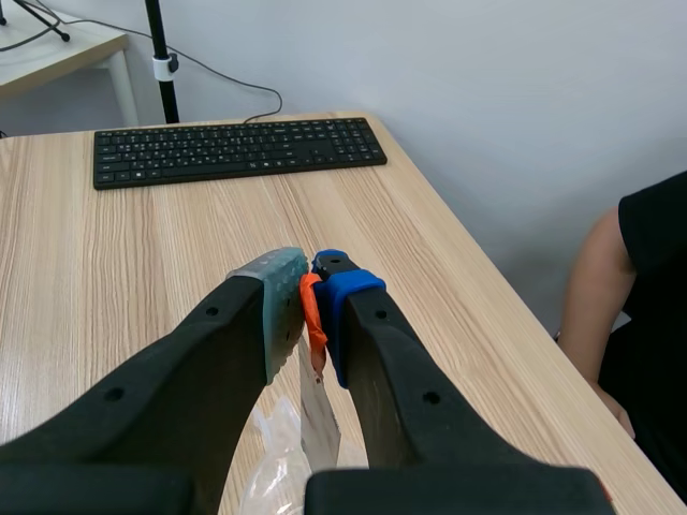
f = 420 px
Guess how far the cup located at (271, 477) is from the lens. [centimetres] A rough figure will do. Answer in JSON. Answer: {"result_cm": 34}
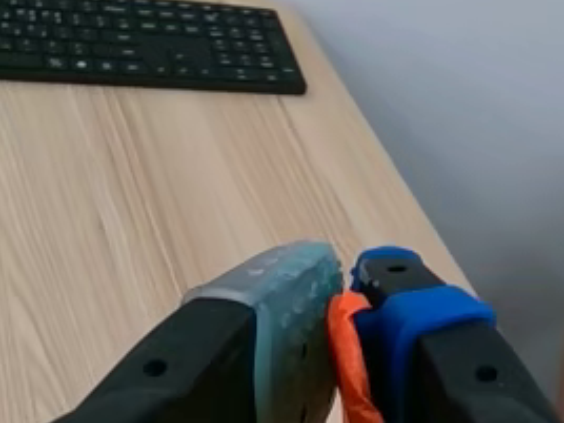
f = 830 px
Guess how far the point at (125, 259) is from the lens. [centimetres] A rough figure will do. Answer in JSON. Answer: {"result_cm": 57}
